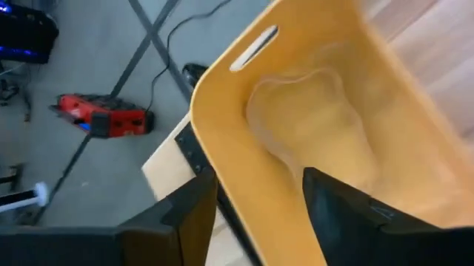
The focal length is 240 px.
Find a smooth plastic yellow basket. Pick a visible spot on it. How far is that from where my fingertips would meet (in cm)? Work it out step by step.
Where the fingertips would meet: at (261, 177), depth: about 11.0 cm
Smooth plastic yellow basket: at (413, 172), depth: about 18.0 cm
Forward = object depth - fingertip depth = 18.0 - 11.0 = 7.0 cm
Right of the fingertips: about 12.2 cm
Down from the fingertips: about 0.9 cm
Total distance = sqrt(forward^2 + right^2 + down^2) = sqrt(7.0^2 + 12.2^2 + 0.9^2) = 14.1 cm
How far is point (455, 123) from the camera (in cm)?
16.7
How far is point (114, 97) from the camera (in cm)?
185.2
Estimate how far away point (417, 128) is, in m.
0.177
